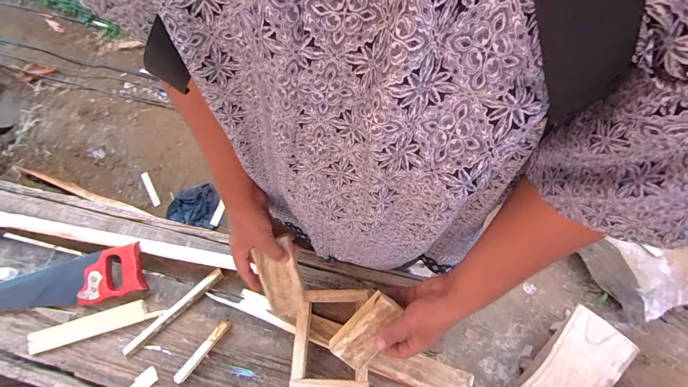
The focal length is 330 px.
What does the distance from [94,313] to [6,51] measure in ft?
7.37

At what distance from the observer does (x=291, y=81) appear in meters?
0.21

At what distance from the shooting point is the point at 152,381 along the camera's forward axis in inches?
22.86

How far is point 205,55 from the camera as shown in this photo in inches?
8.99

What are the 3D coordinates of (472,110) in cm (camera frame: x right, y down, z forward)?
(7.0, -4.6, 18.1)

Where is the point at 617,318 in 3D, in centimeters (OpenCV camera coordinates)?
(90.9, 41.5, 109.7)

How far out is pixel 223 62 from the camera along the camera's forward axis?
23.8 cm

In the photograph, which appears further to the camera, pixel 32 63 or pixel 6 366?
pixel 32 63

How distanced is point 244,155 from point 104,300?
19.60 inches

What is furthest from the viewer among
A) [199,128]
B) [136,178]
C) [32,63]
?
[32,63]

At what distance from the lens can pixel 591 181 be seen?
0.855 ft

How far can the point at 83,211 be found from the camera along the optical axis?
72.0 centimetres

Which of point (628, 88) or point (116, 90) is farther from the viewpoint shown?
point (116, 90)

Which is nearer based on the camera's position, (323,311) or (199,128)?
(199,128)

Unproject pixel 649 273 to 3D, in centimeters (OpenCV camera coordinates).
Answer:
(92.7, 24.1, 99.8)

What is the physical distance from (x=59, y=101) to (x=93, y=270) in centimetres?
157.1

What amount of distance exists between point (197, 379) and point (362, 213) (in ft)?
1.63

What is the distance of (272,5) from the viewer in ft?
0.54

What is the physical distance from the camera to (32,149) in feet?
5.08

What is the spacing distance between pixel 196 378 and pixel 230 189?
377 mm

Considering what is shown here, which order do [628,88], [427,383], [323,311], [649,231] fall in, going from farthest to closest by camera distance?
[323,311], [427,383], [649,231], [628,88]

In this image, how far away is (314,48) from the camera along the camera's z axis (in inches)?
7.34

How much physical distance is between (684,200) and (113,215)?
0.88 meters
